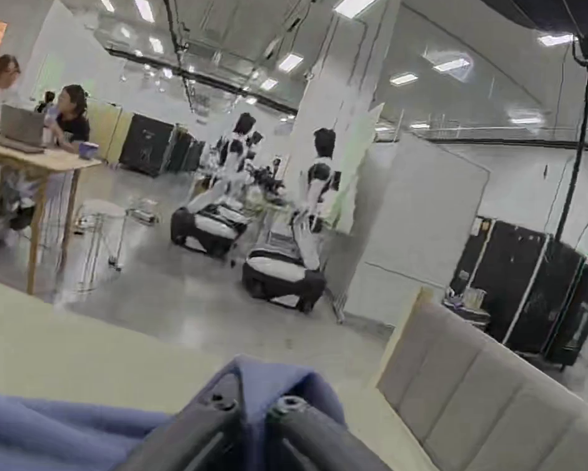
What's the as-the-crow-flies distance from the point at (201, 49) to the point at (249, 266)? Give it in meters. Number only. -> 7.03
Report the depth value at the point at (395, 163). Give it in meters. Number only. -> 3.00
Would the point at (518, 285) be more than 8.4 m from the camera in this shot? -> No.
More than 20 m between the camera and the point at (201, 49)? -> No.
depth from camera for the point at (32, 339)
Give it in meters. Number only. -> 0.67
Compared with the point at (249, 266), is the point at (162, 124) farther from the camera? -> Yes.
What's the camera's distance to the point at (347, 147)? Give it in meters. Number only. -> 3.87
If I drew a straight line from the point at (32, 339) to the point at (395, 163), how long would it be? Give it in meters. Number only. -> 2.91
